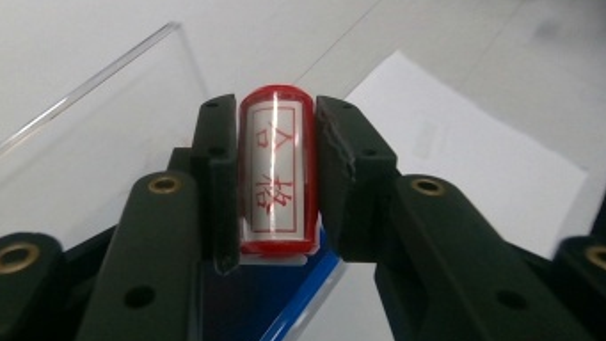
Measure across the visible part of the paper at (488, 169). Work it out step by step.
Actual span ≈ 14.9 cm
Edges: (359, 86), (564, 217)
Span in pixels = √((564 − 359)² + (217 − 86)²) = 243 px
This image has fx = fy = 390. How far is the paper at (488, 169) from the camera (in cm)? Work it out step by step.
Distance from the camera = focal length × actual span ÷ span in pixels = 390 × 14.9 ÷ 243 = 23.9 cm
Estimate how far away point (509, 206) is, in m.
0.23
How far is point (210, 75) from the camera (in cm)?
26.9
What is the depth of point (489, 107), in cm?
27.1
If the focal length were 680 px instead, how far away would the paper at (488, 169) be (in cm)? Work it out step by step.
Distance from the camera = focal length × actual span ÷ span in pixels = 680 × 14.9 ÷ 243 = 41.7 cm
